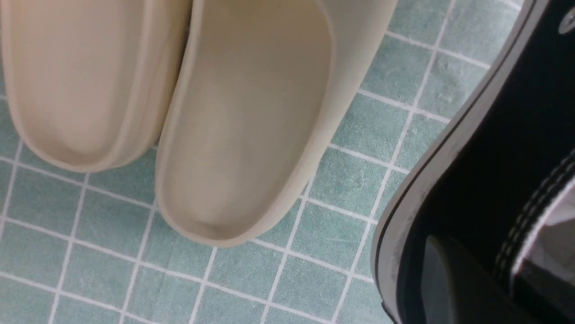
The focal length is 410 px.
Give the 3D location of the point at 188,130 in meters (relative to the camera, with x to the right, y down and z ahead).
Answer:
(-0.060, -0.021, 0.248)

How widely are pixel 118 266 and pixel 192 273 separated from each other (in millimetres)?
53

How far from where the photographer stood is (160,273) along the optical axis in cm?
29.2

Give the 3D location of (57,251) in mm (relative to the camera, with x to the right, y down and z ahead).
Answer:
(-164, 61, 291)

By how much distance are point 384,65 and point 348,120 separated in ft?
0.141

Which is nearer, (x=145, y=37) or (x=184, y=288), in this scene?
(x=145, y=37)

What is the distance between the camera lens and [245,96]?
253 millimetres

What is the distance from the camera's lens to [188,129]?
247 millimetres

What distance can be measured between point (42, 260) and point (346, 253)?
217mm

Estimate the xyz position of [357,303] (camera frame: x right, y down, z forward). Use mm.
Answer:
(50, 99, 294)

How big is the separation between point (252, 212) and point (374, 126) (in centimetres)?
10.0

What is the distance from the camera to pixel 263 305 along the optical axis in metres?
0.295

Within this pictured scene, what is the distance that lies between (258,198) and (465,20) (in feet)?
0.573

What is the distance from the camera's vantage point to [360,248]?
0.945ft

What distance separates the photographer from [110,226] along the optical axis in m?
0.288

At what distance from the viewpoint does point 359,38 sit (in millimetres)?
214

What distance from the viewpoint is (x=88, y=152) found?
25.7 centimetres

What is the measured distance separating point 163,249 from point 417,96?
8.06 inches

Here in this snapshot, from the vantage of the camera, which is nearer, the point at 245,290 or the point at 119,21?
the point at 119,21

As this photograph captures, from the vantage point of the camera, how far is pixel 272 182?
0.835ft
